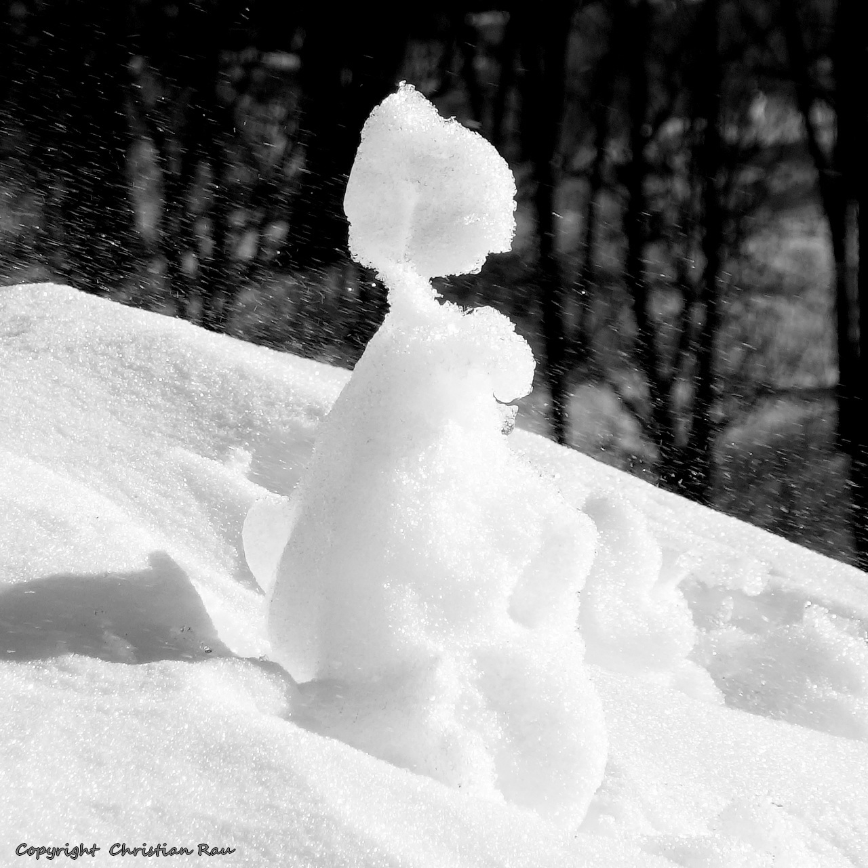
Check whether the width of the snow figure near <438, 511> is under 9.5 centimetres. Format: JSON
=> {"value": false}
How far away does the snow figure near <438, 511> sit from the point where this was shot? In cm, please. Format: JSON
=> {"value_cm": 89.4}
The snow figure near <438, 511> — real length? In cm, please. Format: JSON
=> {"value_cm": 47.0}
